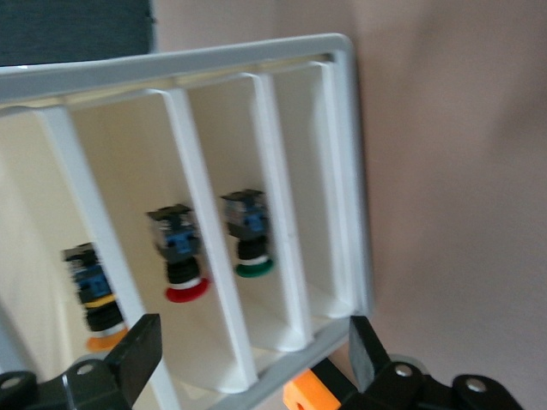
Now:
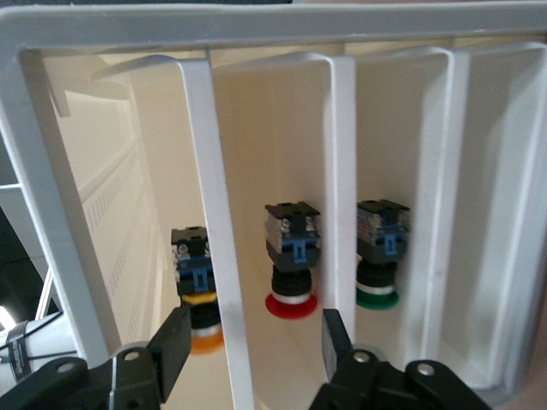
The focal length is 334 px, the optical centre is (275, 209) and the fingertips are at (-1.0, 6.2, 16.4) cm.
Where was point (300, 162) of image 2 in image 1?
[168, 172]
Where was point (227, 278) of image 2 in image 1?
[122, 279]
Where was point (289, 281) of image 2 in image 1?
[179, 270]
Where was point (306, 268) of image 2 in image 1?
[191, 256]
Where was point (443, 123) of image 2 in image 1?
[265, 125]
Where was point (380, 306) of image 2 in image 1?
[260, 273]
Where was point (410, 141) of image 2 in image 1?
[251, 140]
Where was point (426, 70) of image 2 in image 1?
[246, 87]
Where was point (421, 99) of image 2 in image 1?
[248, 109]
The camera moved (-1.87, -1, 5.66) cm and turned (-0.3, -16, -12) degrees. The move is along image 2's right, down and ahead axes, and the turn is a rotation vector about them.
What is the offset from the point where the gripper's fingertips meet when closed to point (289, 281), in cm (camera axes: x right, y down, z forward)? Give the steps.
Same point in image 1: (179, 270)
Lens distortion: small
With the camera's turn undone = (179, 270) rotated by (0.3, 16, 12) degrees = (264, 255)
Parallax in y = 255 - 281 = -26 px
Pixels from centre = 255 - 209 = 46 px
Depth = (focal length * move down - pixels from centre * move ahead) / parallax = (334 * (-1) - 46 * 5.66) / (-26) = (-334 - 260.36) / (-26) = -594.36 / (-26) = 22.9 cm
Right of the camera = (x - centre x) * depth / focal length = (289 - 275) * 22.9 / 334 = 1.0 cm
Down from the camera = (y - centre y) * depth / focal length = (281 - 209) * 22.9 / 334 = 4.9 cm
Offset = (right, down, depth) - fingertips = (1.0, 4.9, 22.9) - (-1.0, 6.2, 16.4) = (2.0, -1.3, 6.5) cm
Would the fingertips close on that exact spot? no
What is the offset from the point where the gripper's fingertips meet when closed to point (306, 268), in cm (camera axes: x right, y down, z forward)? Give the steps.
Same point in image 1: (191, 256)
Lens distortion: small
With the camera's turn undone = (191, 256) rotated by (0.3, 16, 12) degrees = (278, 244)
Parallax in x = 278 - 306 = -28 px
Pixels from centre = 278 - 275 = 3 px
Depth = (focal length * move right - pixels from centre * move ahead) / parallax = (334 * (-1.87) - 3 * 5.66) / (-28) = (-624.58 - 16.98) / (-28) = -641.56 / (-28) = 22.9 cm
Right of the camera = (x - centre x) * depth / focal length = (306 - 275) * 22.9 / 334 = 2.1 cm
Down from the camera = (y - centre y) * depth / focal length = (268 - 209) * 22.9 / 334 = 4.0 cm
Offset = (right, down, depth) - fingertips = (2.1, 4.0, 22.9) - (-1.0, 6.2, 16.4) = (3.1, -2.2, 6.5) cm
Would the fingertips close on that exact spot? no
